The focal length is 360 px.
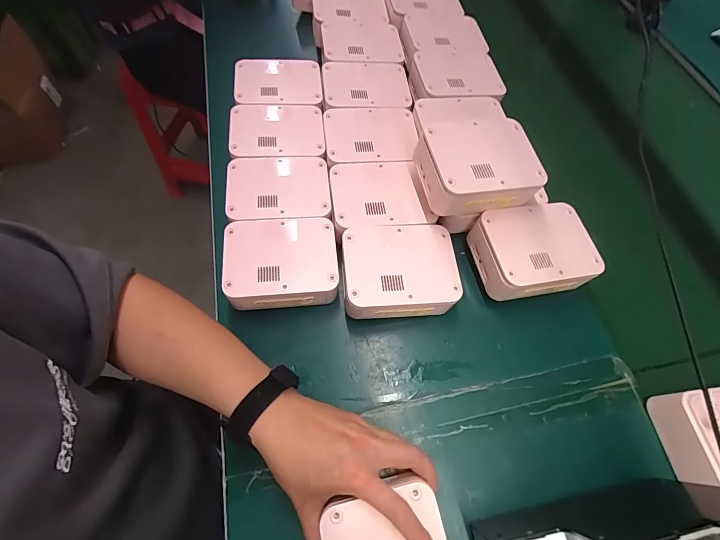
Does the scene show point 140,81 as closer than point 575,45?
No

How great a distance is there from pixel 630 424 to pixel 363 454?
0.286 m

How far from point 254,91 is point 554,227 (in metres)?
0.443

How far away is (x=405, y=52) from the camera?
0.577m

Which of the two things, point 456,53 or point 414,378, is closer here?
point 414,378

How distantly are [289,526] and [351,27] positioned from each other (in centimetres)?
68.9

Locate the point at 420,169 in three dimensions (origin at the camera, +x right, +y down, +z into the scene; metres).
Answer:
(0.069, -0.116, 0.413)

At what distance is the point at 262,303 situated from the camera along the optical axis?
40.6 cm

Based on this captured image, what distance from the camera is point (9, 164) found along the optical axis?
4.553 ft

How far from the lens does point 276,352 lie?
0.414 meters

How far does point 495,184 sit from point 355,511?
0.334 m

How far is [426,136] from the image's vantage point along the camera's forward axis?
0.392 metres

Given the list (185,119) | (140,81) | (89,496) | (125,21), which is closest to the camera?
(89,496)

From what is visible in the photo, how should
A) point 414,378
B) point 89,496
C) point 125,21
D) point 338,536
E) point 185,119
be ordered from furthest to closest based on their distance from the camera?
point 185,119, point 125,21, point 414,378, point 338,536, point 89,496

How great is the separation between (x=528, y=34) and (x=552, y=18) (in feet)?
0.282

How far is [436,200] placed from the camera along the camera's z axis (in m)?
0.395

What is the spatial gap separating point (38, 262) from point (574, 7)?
110.0cm

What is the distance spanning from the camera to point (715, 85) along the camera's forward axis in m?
0.610

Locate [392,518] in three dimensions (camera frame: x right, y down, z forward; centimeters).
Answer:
(2.5, 19.2, 27.7)

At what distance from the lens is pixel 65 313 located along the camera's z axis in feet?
0.956

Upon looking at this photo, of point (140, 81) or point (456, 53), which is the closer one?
point (456, 53)

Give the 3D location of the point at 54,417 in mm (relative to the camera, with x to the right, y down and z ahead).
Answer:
(-195, 94, 228)

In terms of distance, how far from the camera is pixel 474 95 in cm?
51.1
